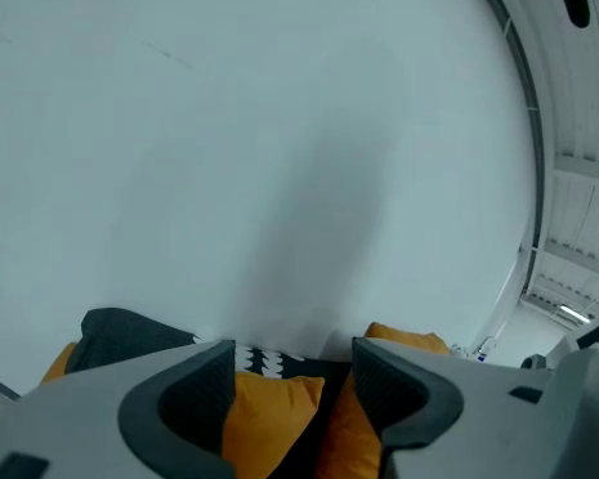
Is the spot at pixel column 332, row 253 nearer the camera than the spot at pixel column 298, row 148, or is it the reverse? The spot at pixel column 298, row 148.
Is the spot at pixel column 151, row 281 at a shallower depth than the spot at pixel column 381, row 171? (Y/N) Y.
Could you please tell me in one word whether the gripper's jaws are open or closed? Open
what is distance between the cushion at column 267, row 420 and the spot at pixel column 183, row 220 0.279m.
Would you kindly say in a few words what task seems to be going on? Picking up or arranging cushions
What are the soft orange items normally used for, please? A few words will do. Comfort and support when sitting
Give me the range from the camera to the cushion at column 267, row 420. 0.174m.
